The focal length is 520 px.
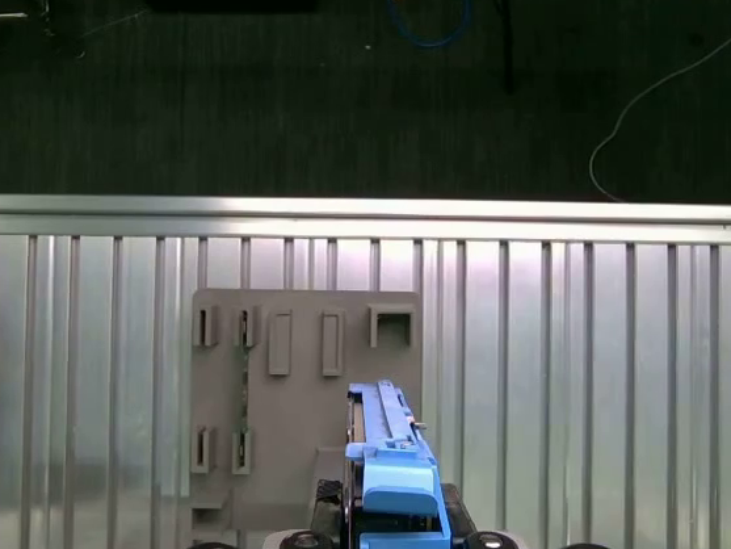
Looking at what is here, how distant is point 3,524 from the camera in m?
0.461

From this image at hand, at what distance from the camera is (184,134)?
4.271ft

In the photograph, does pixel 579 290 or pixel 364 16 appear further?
pixel 364 16

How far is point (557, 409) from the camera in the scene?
0.480 metres

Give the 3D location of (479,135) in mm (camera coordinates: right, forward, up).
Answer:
(287, 1316, 348)

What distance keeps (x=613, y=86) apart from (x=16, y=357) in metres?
1.400

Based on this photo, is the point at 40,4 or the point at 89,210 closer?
the point at 89,210

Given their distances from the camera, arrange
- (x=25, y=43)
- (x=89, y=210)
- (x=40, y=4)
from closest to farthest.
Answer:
1. (x=89, y=210)
2. (x=40, y=4)
3. (x=25, y=43)

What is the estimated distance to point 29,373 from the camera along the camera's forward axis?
1.528 feet

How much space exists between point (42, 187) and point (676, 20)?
5.482ft

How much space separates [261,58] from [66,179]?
58.1 cm

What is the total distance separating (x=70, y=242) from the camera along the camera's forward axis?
471 mm

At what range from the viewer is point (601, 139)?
1324 millimetres

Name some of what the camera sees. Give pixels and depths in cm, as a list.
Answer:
- disk (389, 455): 12.5 cm
- grey holder plate (305, 397): 46.1 cm

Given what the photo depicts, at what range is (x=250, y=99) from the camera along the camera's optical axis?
1.308m

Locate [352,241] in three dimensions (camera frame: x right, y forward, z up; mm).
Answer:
(-12, 480, 31)

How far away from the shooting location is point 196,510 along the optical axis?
16.95 inches

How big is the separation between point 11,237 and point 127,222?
10.9 centimetres
